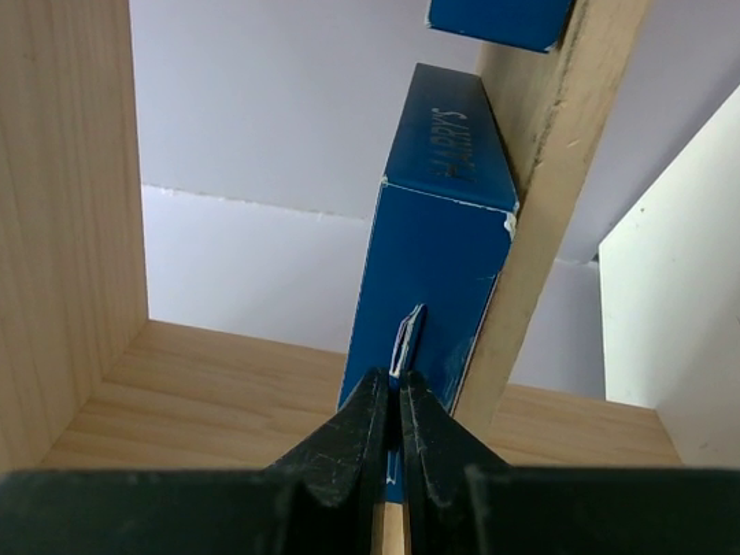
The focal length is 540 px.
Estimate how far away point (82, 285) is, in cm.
30.7
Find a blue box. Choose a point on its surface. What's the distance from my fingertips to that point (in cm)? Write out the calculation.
Where the fingertips would meet: at (385, 376), depth ≈ 14.9 cm
Blue box: at (518, 14), depth ≈ 13.0 cm
Forward = object depth − fingertip depth = 13.0 − 14.9 = -1.9 cm
Right of the fingertips ≈ 3.3 cm
Down from the fingertips ≈ -9.0 cm
Total distance = √(forward² + right² + down²) = √((-1.9)² + 3.3² + (-9.0)²) = 9.8 cm
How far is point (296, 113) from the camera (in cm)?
50.5
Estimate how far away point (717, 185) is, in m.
0.411
